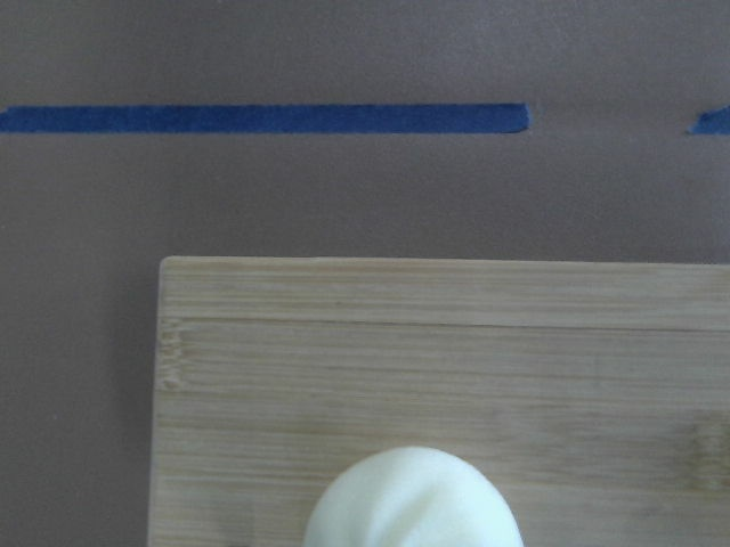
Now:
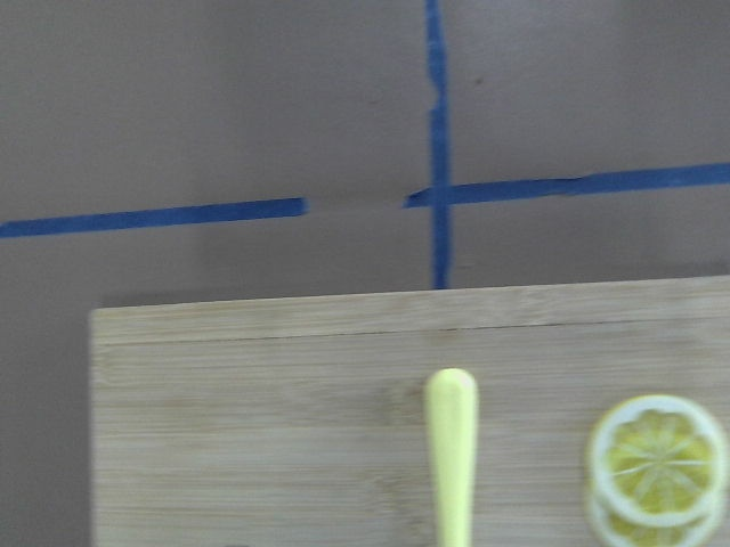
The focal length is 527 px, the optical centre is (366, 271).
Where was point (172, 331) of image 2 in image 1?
[310, 303]
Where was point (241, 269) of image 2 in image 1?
[418, 214]
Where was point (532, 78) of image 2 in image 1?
out of view
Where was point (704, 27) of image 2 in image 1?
out of view
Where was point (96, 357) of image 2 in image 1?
[167, 339]
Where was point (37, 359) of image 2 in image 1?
[52, 340]
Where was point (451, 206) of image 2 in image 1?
out of view
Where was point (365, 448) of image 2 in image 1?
[650, 529]
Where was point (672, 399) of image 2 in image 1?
out of view
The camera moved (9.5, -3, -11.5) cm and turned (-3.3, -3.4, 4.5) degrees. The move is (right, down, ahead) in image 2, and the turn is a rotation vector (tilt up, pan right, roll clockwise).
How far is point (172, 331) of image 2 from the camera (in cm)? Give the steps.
Same point in image 1: (310, 303)
Lens distortion: small
Without the rotation = (310, 303) rotated by (3.3, 3.4, -4.5) degrees = (343, 276)
Shift in x = 343 - 172 = 171 px
Pixels from centre = 343 - 366 = -23 px
Depth = (focal length * move right - pixels from centre * move ahead) / shift = (527 * 9.5 - (-23) * (-11.5)) / 171 = (5006.5 - 264.5) / 171 = 4742 / 171 = 27.7 cm
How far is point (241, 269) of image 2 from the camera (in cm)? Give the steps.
Same point in image 1: (418, 214)
Lens distortion: small
Without the rotation = (418, 214) rotated by (3.3, 3.4, -4.5) degrees = (444, 177)
Shift in x = 444 - 241 = 203 px
Pixels from centre = 444 - 366 = 78 px
Depth = (focal length * move right - pixels from centre * move ahead) / shift = (527 * 9.5 - 78 * (-11.5)) / 203 = (5006.5 - (-897)) / 203 = 5903.5 / 203 = 29.1 cm
